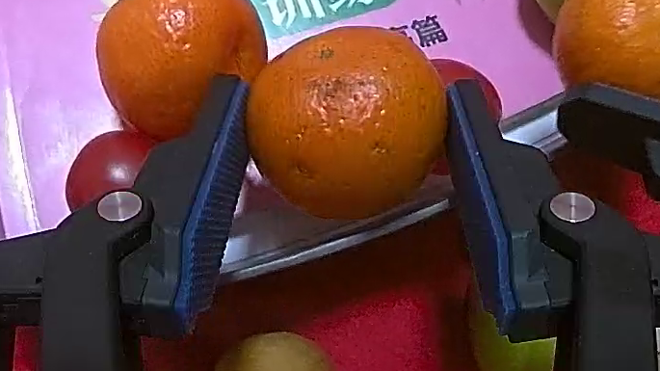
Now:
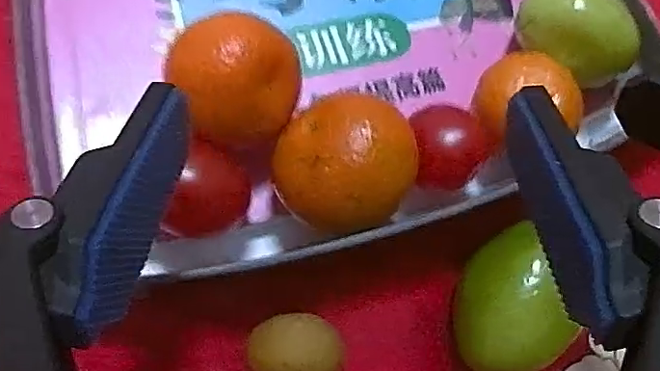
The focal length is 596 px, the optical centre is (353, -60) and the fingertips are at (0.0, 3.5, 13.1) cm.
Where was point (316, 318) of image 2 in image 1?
[297, 338]
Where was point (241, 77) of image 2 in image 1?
[188, 47]
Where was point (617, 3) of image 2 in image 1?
out of view
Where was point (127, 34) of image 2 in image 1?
[66, 6]
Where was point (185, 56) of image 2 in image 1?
[122, 27]
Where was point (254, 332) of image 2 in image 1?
[224, 359]
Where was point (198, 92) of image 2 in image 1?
[138, 71]
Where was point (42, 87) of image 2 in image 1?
out of view
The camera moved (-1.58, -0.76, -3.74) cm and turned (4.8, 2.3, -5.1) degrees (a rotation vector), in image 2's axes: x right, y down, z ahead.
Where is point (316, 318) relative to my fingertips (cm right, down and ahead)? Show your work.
Match in image 1: (297, 338)
Lens distortion: noticeable, but triangulation still works here
With the camera's turn undone = (297, 338) rotated by (-4.8, -2.3, 5.1) degrees = (228, 409)
Parallax in y = 409 - 318 = 91 px
Pixels from centre = 409 - (-60) = 469 px
Depth = (focal length · move down - pixels from centre · move ahead) / parallax = (596 · (-0.76) - 469 · (-3.74)) / 91 = (-452.96 - (-1754.06)) / 91 = 1301.1 / 91 = 14.3 cm
Right of the camera ≈ -1.0 cm
Down from the camera ≈ 10.6 cm
Offset = (right, down, depth) - fingertips = (-1.0, 10.6, 14.3) - (0.0, 3.5, 13.1) = (-1.0, 7.1, 1.2) cm
Between the fingers? no
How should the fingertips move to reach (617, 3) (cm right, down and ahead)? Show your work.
Match in image 1: out of view, so can't triangulate
Estimated depth ≈ 21.0 cm
Right of the camera ≈ 10.0 cm
Down from the camera ≈ 2.4 cm
Offset = (right, down, depth) - fingertips = (10.0, 2.4, 21.0) - (0.0, 3.5, 13.1) = (10.0, -1.1, 7.9) cm
Between the fingers? no
